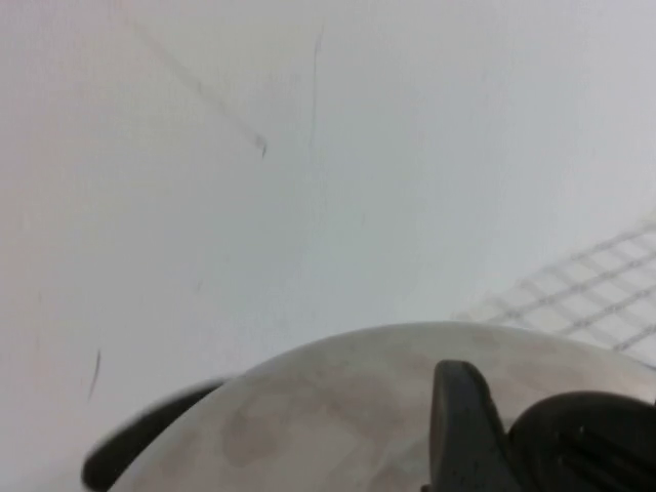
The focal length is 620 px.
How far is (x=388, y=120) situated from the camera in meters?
0.394

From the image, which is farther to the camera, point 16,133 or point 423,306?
point 423,306

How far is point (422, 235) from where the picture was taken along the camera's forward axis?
0.483 meters

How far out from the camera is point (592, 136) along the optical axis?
1.867 feet

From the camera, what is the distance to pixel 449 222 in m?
0.498

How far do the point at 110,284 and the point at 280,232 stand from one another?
10.8 cm

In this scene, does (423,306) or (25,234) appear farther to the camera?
(423,306)

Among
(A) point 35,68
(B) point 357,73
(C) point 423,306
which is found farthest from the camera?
(C) point 423,306

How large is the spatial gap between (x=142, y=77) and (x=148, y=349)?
5.91 inches

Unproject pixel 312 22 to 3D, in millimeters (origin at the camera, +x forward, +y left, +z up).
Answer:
(319, 6, 121)

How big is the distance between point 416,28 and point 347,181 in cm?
10.0

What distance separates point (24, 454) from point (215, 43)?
0.228 metres

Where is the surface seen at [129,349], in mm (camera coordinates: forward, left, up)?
(339, 106, -48)

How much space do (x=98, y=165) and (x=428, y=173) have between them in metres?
0.246

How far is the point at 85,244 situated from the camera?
293 mm

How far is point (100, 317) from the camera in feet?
1.042

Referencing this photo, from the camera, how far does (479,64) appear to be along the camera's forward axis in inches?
16.75

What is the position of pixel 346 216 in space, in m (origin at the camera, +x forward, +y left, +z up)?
(0.414, -0.015, 0.029)

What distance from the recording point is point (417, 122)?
1.359 feet

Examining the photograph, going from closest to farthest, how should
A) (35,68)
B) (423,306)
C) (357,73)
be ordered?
(35,68) → (357,73) → (423,306)

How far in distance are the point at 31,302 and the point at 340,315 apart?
22.9cm

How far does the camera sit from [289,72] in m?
0.325

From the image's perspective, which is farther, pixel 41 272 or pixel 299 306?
pixel 299 306
